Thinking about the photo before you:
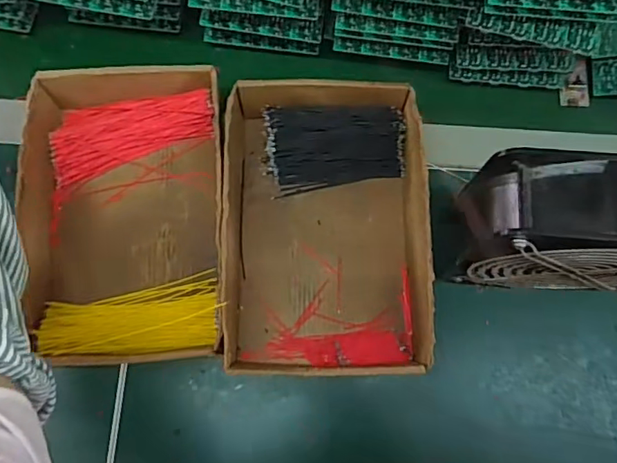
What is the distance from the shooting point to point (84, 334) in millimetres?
382

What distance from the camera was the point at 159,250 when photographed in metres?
0.420

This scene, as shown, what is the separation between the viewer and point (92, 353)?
1.227 ft

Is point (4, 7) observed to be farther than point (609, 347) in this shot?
Yes

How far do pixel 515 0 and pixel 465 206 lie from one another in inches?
6.36

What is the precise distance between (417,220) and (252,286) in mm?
141

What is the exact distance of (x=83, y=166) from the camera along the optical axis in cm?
43.0

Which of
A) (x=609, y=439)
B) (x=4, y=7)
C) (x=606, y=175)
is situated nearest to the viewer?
(x=606, y=175)

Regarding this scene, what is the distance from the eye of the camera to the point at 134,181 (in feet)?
1.426

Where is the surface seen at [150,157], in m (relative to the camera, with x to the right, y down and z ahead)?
(-0.135, -0.063, 0.441)

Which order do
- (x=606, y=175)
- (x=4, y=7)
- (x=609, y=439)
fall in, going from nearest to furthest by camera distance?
(x=606, y=175)
(x=609, y=439)
(x=4, y=7)

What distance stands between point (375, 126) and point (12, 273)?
286 mm

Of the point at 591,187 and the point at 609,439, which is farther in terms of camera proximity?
the point at 609,439

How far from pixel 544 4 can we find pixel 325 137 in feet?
0.630

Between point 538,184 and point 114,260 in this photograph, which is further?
point 114,260

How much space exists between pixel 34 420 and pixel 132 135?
246 mm

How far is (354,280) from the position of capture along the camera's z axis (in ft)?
1.362

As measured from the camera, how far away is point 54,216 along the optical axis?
42.2 cm

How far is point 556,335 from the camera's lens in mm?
403

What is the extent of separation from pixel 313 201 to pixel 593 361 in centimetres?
26.3

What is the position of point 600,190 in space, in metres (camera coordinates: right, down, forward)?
(0.164, -0.023, 0.278)

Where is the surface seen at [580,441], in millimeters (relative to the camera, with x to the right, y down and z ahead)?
(212, 164, 388)

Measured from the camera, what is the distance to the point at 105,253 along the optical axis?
0.419m
